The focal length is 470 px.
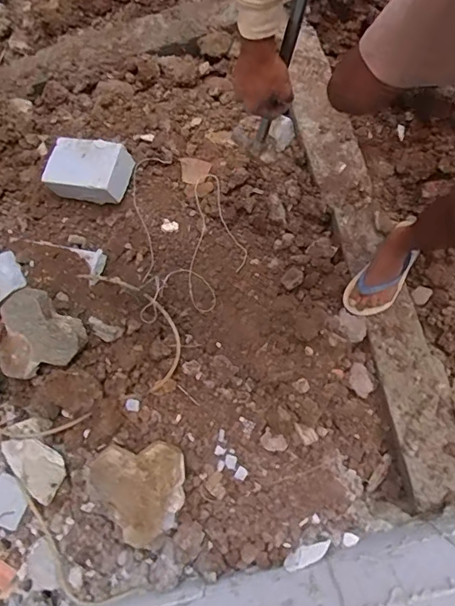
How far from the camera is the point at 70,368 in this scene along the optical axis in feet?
3.58

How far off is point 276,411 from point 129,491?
0.36 metres

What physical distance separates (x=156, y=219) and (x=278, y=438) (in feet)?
2.07

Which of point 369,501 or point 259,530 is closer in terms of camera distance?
point 259,530

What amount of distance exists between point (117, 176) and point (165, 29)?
0.53 meters

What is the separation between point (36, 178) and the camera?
1307 mm

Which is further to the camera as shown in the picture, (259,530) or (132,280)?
(132,280)

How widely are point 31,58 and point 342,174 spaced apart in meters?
1.02

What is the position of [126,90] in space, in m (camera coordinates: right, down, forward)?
(-0.302, -0.632, 1.327)

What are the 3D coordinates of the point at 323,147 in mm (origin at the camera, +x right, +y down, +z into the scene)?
(265, -433, 1266)

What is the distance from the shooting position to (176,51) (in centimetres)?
134.6

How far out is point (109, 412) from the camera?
1121 mm

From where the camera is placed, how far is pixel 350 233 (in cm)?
122.3

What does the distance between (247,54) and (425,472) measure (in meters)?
0.98

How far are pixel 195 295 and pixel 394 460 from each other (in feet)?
2.11

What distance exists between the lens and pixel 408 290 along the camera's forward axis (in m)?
1.21

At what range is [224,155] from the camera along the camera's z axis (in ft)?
4.12

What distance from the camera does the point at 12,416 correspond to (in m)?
1.17

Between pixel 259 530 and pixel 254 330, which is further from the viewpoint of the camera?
pixel 254 330

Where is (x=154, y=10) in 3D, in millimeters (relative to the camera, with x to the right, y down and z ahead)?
(-224, -900, 1348)

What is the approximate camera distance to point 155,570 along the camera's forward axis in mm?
1087
